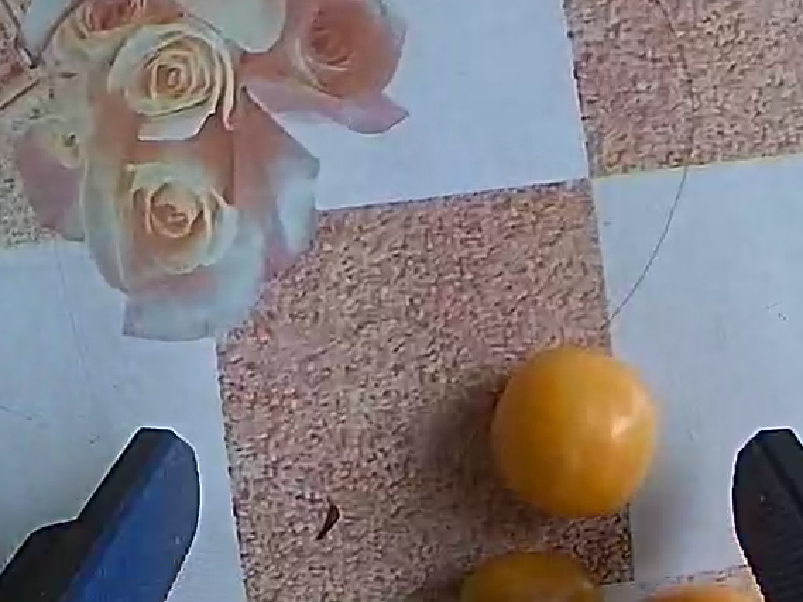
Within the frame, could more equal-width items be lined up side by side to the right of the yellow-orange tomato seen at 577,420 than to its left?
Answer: no
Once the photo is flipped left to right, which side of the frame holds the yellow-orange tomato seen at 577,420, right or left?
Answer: left
